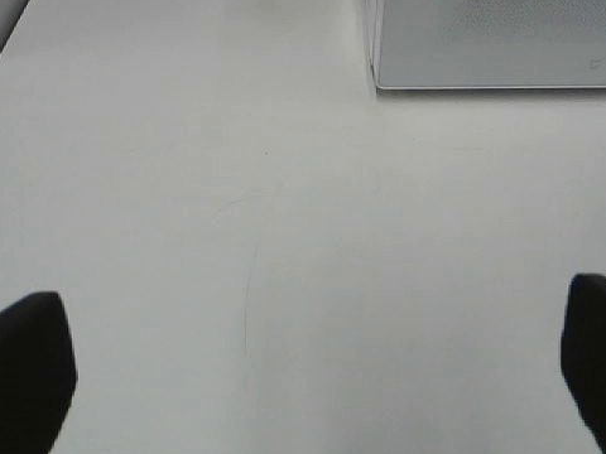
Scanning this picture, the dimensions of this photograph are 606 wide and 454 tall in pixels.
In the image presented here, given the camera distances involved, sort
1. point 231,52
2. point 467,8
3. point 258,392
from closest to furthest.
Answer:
point 258,392, point 467,8, point 231,52

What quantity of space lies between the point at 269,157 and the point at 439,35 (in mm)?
167

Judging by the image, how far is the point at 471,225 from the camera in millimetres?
456

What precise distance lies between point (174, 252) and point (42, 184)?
131mm

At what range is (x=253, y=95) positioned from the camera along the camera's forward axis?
1.809ft

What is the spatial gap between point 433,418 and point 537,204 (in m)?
0.19

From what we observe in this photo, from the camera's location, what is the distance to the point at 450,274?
1.415 ft

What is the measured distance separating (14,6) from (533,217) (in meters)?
0.55

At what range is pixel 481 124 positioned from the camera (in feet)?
1.71

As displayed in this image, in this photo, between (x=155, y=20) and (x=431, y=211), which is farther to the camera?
(x=155, y=20)

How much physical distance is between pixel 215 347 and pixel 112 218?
13.7 centimetres

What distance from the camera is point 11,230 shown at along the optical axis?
1.531ft

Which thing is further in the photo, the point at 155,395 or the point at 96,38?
the point at 96,38

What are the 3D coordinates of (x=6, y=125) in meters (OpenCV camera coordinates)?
(-0.251, -0.087, 0.536)

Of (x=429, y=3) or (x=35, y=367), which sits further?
(x=429, y=3)

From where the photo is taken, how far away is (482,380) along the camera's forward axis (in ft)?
1.26

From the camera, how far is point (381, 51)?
495 mm

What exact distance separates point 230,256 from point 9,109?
26.0 cm

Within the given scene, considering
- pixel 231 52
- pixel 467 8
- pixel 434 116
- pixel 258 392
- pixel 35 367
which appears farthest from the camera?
pixel 231 52

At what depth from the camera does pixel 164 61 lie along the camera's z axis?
58.5 cm

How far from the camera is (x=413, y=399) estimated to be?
38.0 cm

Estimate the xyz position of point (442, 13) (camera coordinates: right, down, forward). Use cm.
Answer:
(10.7, -16.4, 46.7)

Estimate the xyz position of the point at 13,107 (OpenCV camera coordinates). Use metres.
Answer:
(-0.253, -0.105, 0.550)
